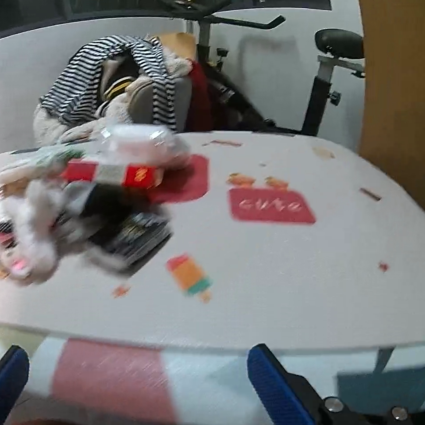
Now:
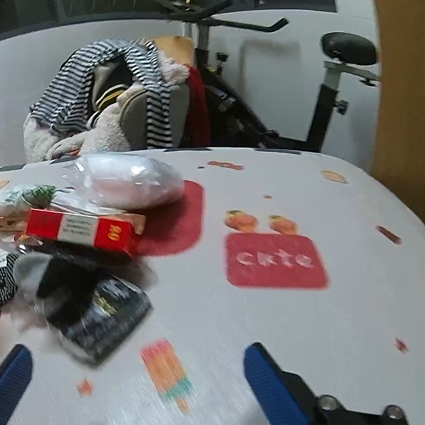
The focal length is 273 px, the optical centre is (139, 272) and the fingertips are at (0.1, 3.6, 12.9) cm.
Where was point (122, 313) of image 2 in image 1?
[148, 236]
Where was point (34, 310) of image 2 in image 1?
[73, 236]
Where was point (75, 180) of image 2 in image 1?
[102, 145]
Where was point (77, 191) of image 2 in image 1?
[104, 153]
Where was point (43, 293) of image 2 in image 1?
[86, 215]
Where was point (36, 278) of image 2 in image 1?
[82, 200]
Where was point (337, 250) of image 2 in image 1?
[324, 202]
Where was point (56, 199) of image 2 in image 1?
[86, 160]
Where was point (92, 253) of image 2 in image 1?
[122, 192]
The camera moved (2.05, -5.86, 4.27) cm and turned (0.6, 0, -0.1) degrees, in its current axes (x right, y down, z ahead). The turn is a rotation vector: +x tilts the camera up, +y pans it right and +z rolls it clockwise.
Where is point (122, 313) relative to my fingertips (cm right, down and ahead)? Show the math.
Match in image 1: (148, 236)
Lens distortion: small
Corrected for the turn = (148, 236) rotated by (-0.6, 0, 0.1) degrees = (148, 239)
Disparity in y = 239 - 313 = -74 px
Pixels from centre = 239 - 272 = -33 px
Depth = (focal length * move down - pixels from centre * move ahead) / disparity = (273 * (-5.86) - (-33) * 4.27) / (-74) = (-1599.78 - (-140.91)) / (-74) = -1458.87 / (-74) = 19.7 cm
Right of the camera = (x - centre x) * depth / focal length = (122 - 139) * 19.7 / 273 = -1.2 cm
Down from the camera = (y - centre y) * depth / focal length = (313 - 272) * 19.7 / 273 = 3.0 cm
From the fingertips = (right, down, depth) - fingertips = (-1.2, 3.0, 19.7) - (0.1, 3.6, 12.9) = (-1.3, -0.6, 6.8) cm
Between the fingers? no
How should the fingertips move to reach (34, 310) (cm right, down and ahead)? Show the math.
Match in image 1: (73, 236)
Lens distortion: small
Corrected for the turn = (73, 236) rotated by (-0.6, 0, 0.1) degrees = (73, 239)
Disparity in y = 239 - 310 = -71 px
Pixels from centre = 239 - 272 = -33 px
Depth = (focal length * move down - pixels from centre * move ahead) / disparity = (273 * (-5.86) - (-33) * 4.27) / (-71) = (-1599.78 - (-140.91)) / (-71) = -1458.87 / (-71) = 20.5 cm
Right of the camera ~ -8.4 cm
Down from the camera ~ 3.0 cm
From the fingertips = (right, down, depth) - fingertips = (-8.4, 3.0, 20.5) - (0.1, 3.6, 12.9) = (-8.5, -0.6, 7.6) cm
Between the fingers? no
